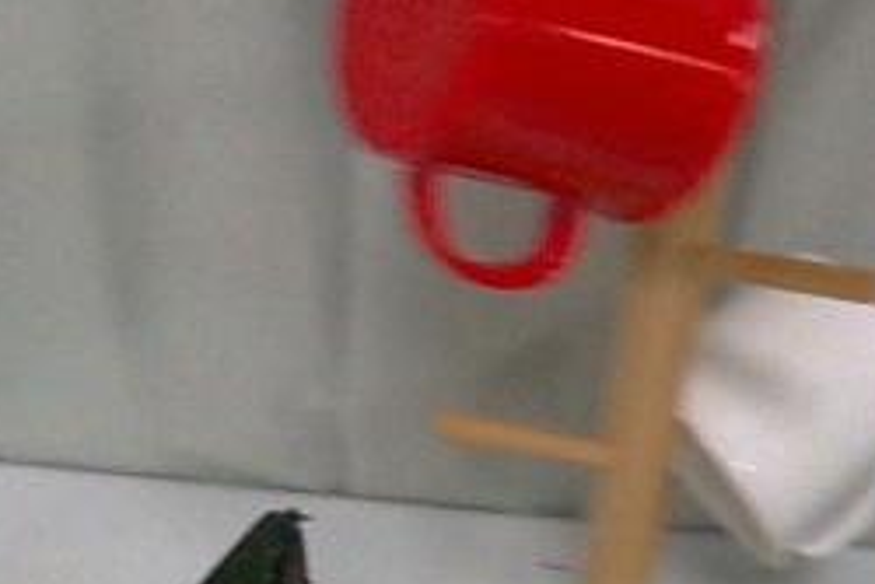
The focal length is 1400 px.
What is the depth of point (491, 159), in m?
0.295
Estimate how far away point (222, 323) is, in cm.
49.6
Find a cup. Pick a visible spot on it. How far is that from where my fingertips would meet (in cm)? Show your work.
Where the fingertips would meet: at (598, 526), depth ≈ 10.2 cm
Cup: at (551, 36), depth ≈ 27.8 cm
Ahead = object depth - fingertip depth = 27.8 - 10.2 = 17.6 cm
Right of the fingertips ≈ 0.6 cm
Down from the fingertips ≈ -6.0 cm
Distance = √(ahead² + right² + down²) = √(17.6² + 0.6² + (-6.0)²) = 18.6 cm
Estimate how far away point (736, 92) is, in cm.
29.7
